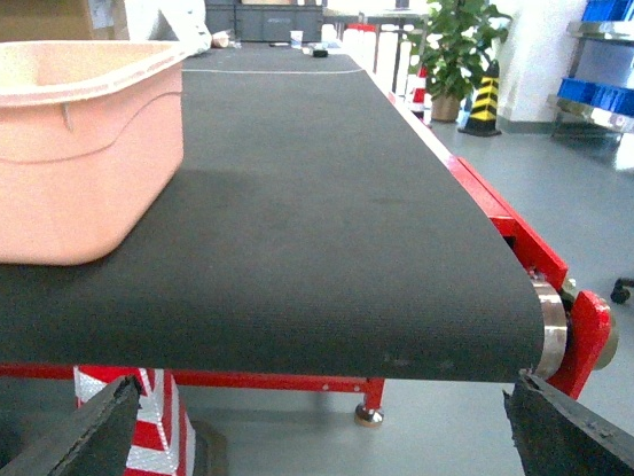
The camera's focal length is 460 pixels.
> how much further does the gripper need to advance to be level with the box at <30, 150>
(Unit: m)
0.232
> lateral delta fingertips to the box at <30, 150>
(Unit: m) Count left as positive.
+0.180
